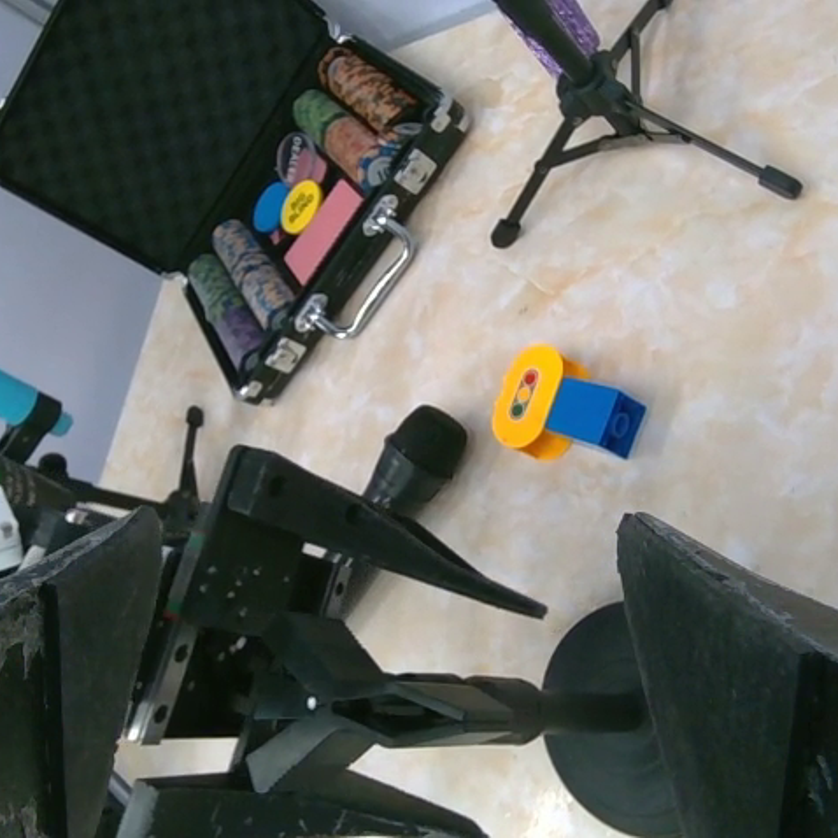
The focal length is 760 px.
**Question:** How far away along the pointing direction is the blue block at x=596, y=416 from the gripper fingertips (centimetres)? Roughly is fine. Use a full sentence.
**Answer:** Ignoring sideways offset, the blue block at x=596, y=416 is ahead of the fingertips along the gripper's axis by 18 centimetres.

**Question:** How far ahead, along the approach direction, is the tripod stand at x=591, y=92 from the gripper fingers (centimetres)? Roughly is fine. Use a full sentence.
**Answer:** Ignoring sideways offset, the tripod stand at x=591, y=92 is ahead of the fingertips along the gripper's axis by 33 centimetres.

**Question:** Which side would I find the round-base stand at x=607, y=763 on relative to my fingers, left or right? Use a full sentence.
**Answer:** Compared with the jaws, the round-base stand at x=607, y=763 is off to the right.

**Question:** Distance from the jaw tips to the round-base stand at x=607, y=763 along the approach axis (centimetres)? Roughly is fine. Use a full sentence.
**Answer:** The along-axis distance from the fingertips to the round-base stand at x=607, y=763 works out to 3 centimetres.

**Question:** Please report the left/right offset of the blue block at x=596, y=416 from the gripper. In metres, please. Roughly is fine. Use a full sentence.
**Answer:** The horizontal offset in the image from the tool tip to the blue block at x=596, y=416 is 0.10 metres to the right.

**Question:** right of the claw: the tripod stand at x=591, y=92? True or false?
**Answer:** True

